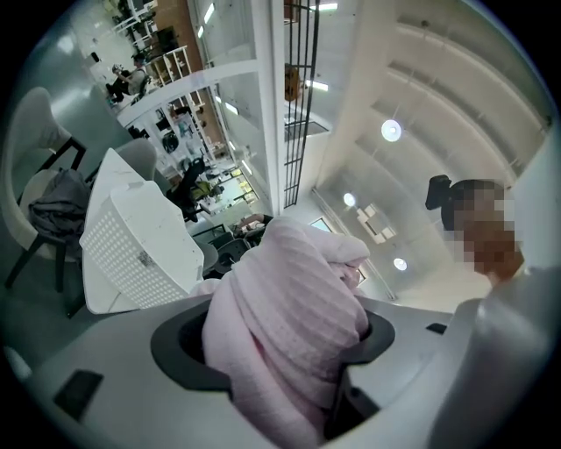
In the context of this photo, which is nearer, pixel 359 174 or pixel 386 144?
pixel 386 144

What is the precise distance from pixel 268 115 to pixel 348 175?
14.832 ft

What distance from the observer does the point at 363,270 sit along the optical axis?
5.253 meters

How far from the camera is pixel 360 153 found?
4394 millimetres

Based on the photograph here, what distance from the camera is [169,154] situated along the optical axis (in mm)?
2101

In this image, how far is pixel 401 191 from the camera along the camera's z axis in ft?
11.868

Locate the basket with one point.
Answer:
[141, 254]

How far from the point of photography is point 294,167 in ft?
14.554

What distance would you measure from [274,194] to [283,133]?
233.2 cm

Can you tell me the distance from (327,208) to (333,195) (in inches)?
36.92

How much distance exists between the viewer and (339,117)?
132.45 inches

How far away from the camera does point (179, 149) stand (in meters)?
2.194

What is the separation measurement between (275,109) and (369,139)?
380.0 cm

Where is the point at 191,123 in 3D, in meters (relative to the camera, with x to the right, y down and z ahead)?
(-1.631, -1.925, 1.805)

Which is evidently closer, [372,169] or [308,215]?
[372,169]

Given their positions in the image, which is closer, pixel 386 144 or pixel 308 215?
pixel 386 144

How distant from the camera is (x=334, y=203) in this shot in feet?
20.315

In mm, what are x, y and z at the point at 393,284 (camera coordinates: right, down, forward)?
(5190, 2627, 4756)

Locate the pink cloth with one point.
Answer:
(290, 320)
